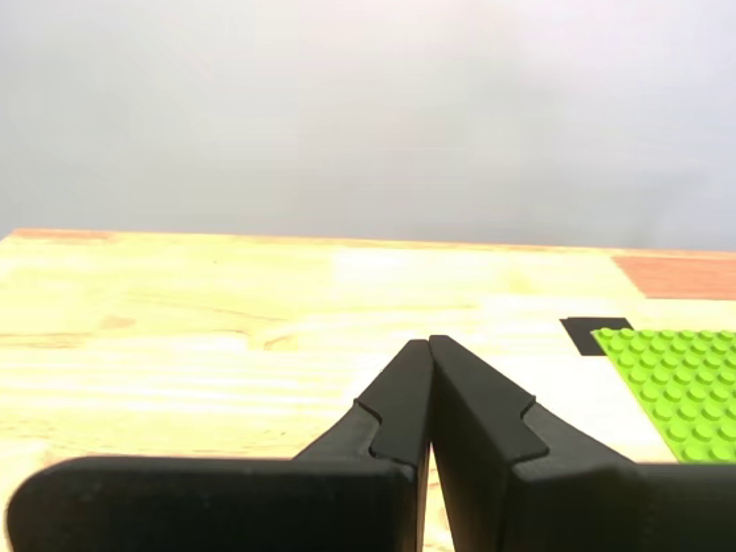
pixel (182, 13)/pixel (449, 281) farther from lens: pixel (182, 13)
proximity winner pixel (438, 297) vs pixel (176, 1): pixel (438, 297)
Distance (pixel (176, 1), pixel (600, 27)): 29 inches
